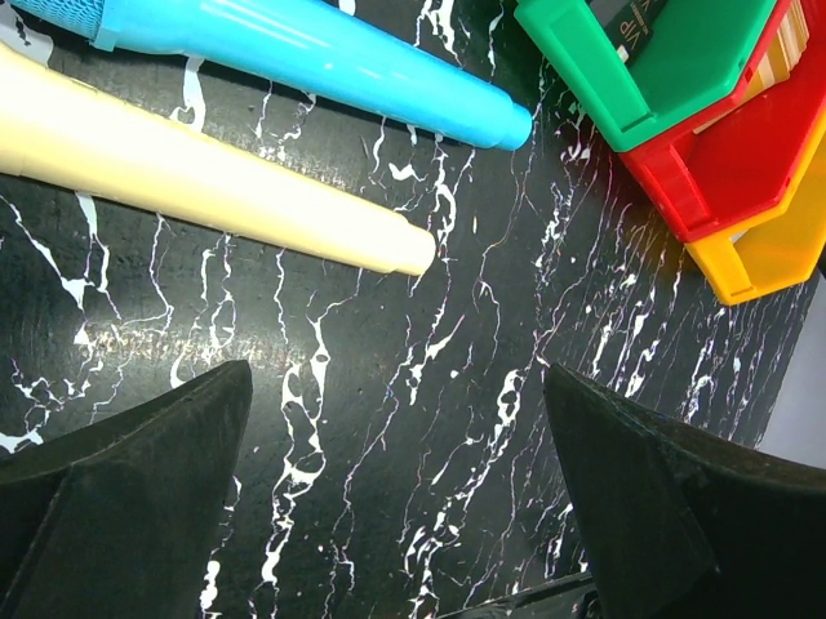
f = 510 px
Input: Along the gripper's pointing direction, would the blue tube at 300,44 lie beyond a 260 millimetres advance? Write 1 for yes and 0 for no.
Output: 0
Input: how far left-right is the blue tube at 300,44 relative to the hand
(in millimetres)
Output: Left by 37 millimetres.
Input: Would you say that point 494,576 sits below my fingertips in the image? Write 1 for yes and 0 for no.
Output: 1.
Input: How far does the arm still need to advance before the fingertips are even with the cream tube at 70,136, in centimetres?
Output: About 5.9 centimetres.
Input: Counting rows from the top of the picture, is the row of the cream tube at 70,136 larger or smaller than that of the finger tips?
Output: Smaller.
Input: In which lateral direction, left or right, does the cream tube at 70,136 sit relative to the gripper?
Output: Left.
